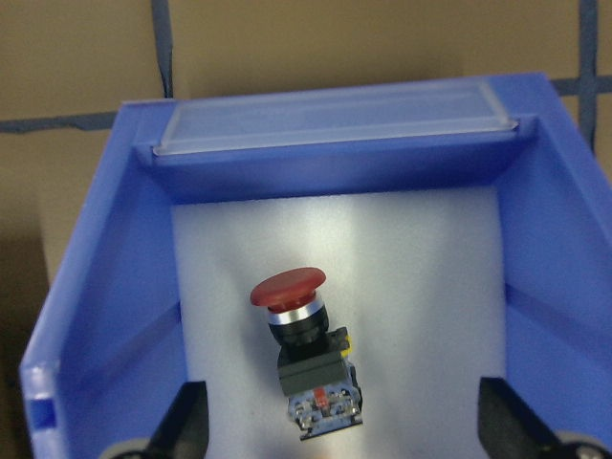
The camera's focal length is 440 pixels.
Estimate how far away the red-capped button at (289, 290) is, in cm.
21.4
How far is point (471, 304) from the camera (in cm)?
24.2
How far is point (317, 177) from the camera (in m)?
0.219
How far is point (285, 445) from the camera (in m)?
0.254
